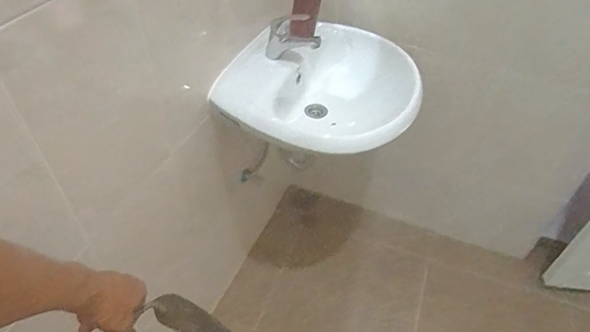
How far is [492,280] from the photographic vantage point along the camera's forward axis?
1579 millimetres

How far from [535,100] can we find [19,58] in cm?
129.8

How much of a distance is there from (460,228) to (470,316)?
31.9cm

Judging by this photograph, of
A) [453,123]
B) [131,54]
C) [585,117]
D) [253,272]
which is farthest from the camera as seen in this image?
[253,272]

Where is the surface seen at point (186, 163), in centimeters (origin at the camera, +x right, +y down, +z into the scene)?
(-25.8, -0.5, 102.0)

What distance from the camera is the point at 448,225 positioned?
1.647m

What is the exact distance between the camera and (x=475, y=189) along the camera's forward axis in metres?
1.526

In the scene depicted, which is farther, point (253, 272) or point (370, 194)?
point (370, 194)

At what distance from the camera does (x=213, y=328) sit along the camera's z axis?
650 mm

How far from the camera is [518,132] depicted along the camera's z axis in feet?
4.444

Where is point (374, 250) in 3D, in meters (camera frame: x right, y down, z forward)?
(0.301, 0.319, 1.633)

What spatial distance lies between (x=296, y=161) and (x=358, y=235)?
0.520m

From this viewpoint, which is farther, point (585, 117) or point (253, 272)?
point (253, 272)

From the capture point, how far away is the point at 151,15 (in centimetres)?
76.7

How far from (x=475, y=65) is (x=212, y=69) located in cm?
80.0

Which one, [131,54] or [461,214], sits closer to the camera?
[131,54]

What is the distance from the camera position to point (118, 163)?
2.599 feet

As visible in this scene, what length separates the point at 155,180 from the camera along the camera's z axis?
924mm

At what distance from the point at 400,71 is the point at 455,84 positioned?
0.384 m

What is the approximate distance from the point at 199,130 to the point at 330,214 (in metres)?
0.866

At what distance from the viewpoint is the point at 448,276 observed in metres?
1.593

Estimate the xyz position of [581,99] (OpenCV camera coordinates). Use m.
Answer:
(0.818, -0.188, 1.231)

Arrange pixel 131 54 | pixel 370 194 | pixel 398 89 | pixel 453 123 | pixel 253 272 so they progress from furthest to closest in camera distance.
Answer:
pixel 370 194 → pixel 253 272 → pixel 453 123 → pixel 398 89 → pixel 131 54
